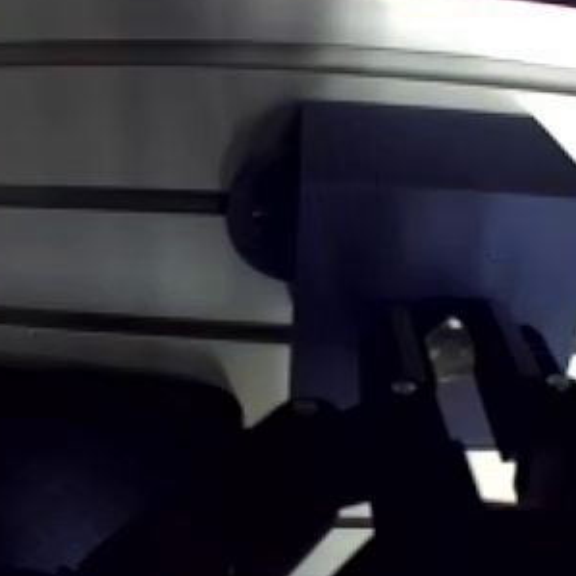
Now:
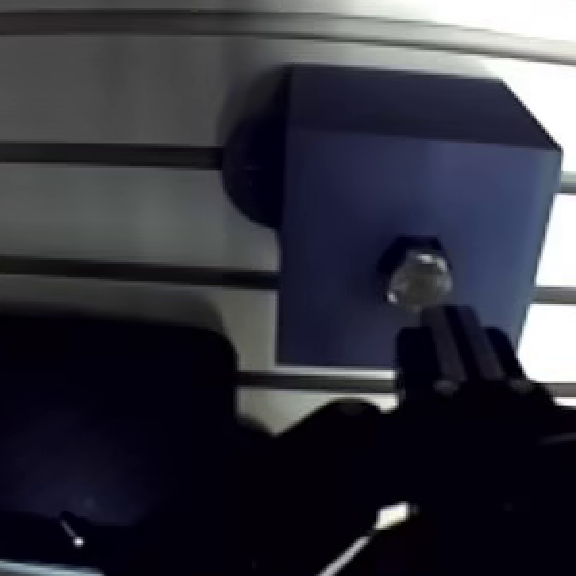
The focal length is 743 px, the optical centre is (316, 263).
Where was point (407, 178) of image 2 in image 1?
[436, 232]
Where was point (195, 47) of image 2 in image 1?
[196, 81]
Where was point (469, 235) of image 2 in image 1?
[503, 294]
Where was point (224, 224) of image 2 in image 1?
[229, 274]
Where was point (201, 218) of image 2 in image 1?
[204, 267]
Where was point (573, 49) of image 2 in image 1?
out of view
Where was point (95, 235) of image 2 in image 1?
[90, 285]
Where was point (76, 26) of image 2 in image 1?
[65, 57]
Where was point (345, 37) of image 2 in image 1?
[360, 70]
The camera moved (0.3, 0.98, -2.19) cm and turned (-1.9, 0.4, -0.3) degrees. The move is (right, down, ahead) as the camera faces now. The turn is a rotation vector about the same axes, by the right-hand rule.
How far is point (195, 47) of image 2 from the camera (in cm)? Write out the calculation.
Same point in image 1: (196, 81)
Lens distortion: too large to triangulate
Estimated depth ≈ 24.3 cm
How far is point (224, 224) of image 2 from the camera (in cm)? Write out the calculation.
Same point in image 1: (229, 274)
Lens distortion: small
Without the rotation = (229, 274) rotated by (1.9, -0.4, 0.3) degrees = (224, 249)
Shift in y = 249 − 224 = 25 px
Pixels from centre = 249 − 263 = -14 px
Depth = (focal length × move down − pixels from centre × move ahead) ÷ shift = (743 × 0.98 − (-14) × (-2.19)) ÷ 25 = (728.14 − 30.66) ÷ 25 = 697.48 ÷ 25 = 27.9 cm
